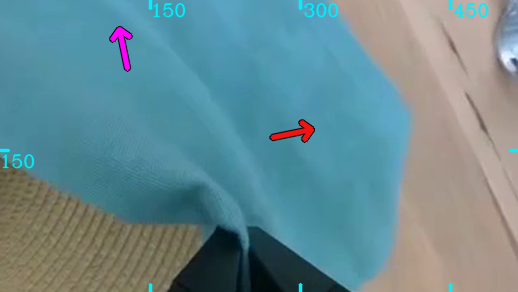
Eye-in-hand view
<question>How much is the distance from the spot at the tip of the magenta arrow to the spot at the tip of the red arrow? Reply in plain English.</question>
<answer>Taking depth into account, the spot at the tip of the magenta arrow and the spot at the tip of the red arrow are 108 millimetres apart.</answer>
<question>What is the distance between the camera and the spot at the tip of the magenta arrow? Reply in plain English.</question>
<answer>In this image, the depth of the spot at the tip of the magenta arrow is roughly 211 millimetres.</answer>
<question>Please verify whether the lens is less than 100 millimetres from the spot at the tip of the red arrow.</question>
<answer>nope</answer>
